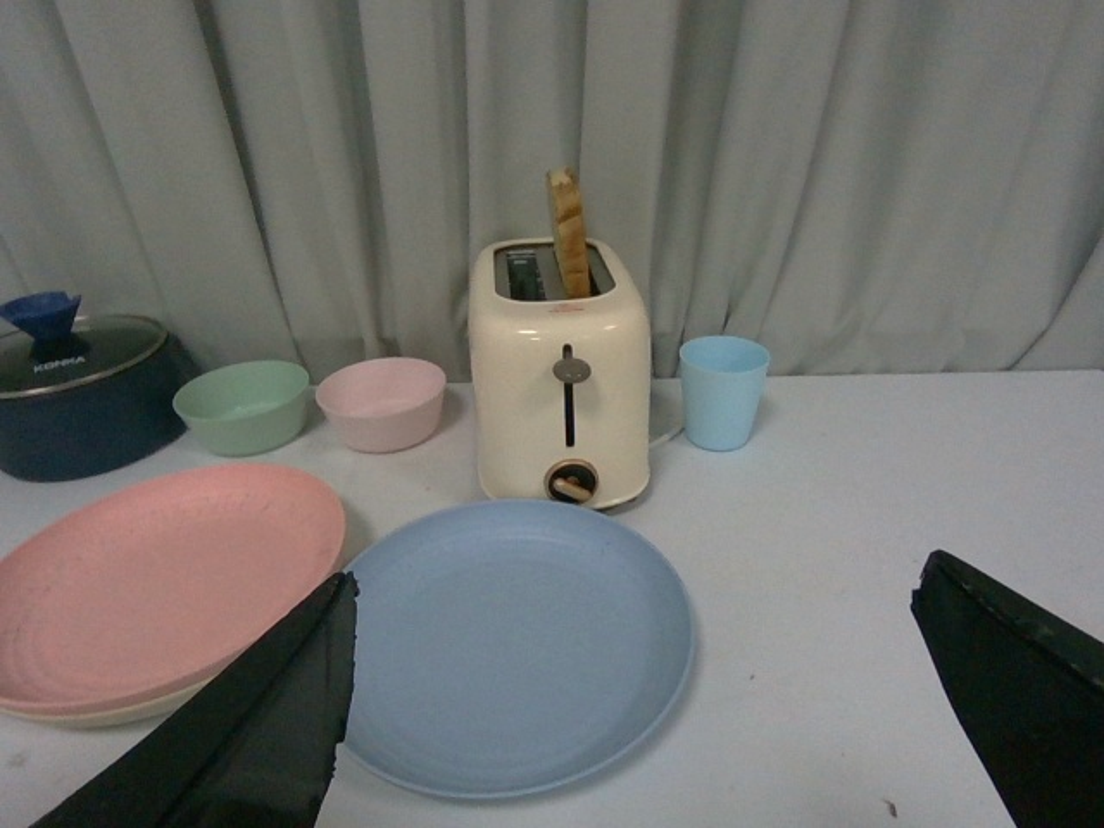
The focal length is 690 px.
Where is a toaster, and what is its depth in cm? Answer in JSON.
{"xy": [561, 366], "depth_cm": 44.6}
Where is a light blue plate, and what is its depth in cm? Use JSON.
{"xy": [526, 628], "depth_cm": 42.8}
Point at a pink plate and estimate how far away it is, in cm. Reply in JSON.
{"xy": [135, 595], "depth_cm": 46.1}
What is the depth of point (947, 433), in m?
0.626
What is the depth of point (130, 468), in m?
0.606
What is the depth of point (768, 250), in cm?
63.0
